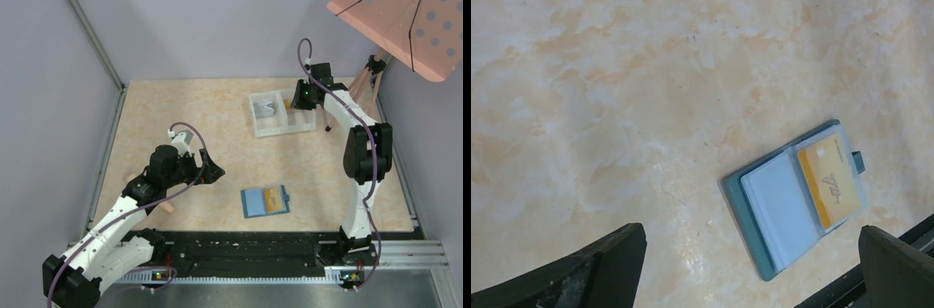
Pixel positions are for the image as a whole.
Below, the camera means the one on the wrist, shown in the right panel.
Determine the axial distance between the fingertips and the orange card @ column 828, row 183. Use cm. 16.4 cm
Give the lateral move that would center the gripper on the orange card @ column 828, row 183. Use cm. 7.9 cm to the right
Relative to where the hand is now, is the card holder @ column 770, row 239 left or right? right
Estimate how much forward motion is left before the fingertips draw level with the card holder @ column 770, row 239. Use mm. 99 mm
